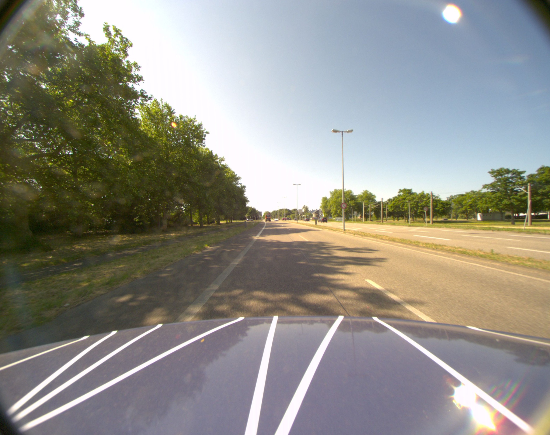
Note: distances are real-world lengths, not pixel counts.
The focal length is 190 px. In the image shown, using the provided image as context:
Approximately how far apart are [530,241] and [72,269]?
25775mm

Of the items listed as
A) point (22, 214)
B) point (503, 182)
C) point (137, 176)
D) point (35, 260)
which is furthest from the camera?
point (503, 182)

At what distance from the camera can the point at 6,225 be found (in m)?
11.4

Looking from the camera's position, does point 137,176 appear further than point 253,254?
Yes

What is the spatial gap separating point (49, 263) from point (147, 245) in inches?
239

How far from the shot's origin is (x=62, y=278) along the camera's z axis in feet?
20.8

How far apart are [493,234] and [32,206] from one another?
3462 centimetres

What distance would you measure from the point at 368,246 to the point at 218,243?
9.32 m

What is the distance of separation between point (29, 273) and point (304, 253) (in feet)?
36.7

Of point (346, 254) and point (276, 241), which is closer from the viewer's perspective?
point (346, 254)

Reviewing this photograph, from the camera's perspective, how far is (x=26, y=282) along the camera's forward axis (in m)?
6.44

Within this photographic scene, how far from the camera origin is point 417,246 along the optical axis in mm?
9965

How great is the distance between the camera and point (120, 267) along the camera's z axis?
7.45 metres

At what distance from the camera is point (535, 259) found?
738cm

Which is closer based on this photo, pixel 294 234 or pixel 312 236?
pixel 312 236

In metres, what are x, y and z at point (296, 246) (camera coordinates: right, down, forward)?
(1.15, 1.53, 10.93)

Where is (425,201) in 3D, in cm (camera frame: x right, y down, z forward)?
(4105, -498, 5301)

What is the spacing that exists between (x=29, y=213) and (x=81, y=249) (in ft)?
10.5

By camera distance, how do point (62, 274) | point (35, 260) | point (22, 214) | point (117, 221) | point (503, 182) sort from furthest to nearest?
point (503, 182) > point (117, 221) > point (22, 214) > point (35, 260) > point (62, 274)

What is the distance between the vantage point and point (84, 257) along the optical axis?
10.3m

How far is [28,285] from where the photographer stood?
5.75 meters

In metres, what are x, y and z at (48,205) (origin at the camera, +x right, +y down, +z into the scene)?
(-12.19, -0.75, 10.34)

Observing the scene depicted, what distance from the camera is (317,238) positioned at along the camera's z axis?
14858 millimetres
